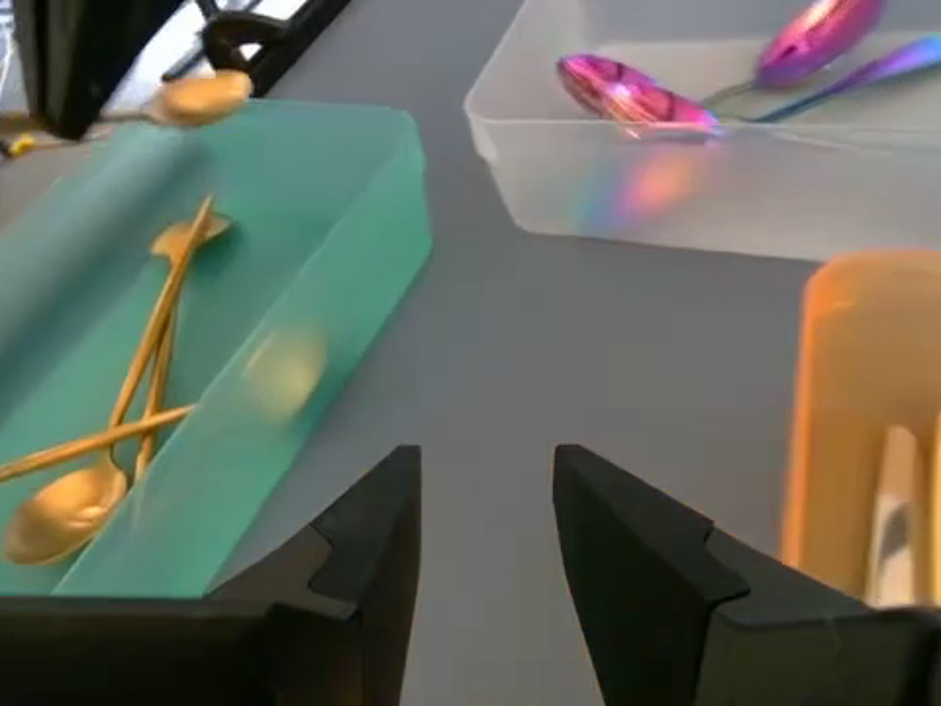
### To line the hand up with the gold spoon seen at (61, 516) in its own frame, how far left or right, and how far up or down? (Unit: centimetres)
left 16.1 centimetres and down 9.4 centimetres

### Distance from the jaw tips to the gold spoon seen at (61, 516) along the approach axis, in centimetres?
roughly 12.5 centimetres

